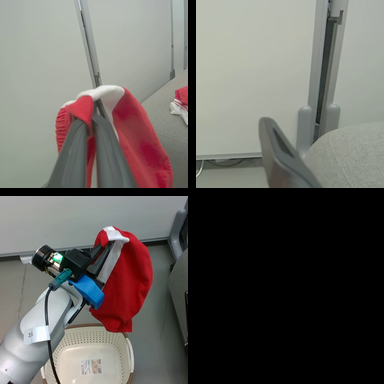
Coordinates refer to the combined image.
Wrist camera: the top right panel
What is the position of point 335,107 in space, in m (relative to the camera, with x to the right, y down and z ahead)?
(0.126, 0.042, 0.770)

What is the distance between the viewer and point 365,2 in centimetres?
67.1

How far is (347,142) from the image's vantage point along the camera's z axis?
41.7cm

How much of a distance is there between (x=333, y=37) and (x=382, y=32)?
0.404 feet

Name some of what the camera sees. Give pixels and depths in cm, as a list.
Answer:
- grey seat (381, 181): 32.8 cm

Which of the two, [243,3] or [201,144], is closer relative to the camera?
[243,3]

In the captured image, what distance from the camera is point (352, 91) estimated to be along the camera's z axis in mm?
767

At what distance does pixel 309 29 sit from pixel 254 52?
149 millimetres

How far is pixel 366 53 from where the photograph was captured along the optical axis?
2.387 feet

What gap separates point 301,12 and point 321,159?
1.271 ft

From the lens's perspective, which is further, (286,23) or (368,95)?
(368,95)

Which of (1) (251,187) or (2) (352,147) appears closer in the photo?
(2) (352,147)

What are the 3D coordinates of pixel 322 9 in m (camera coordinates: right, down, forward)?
(0.075, -0.207, 0.654)

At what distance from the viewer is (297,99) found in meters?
0.741

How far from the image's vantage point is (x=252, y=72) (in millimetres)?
674

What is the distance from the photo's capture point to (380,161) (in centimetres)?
36.2

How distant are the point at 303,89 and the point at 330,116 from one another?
12.4 cm

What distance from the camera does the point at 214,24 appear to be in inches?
23.53
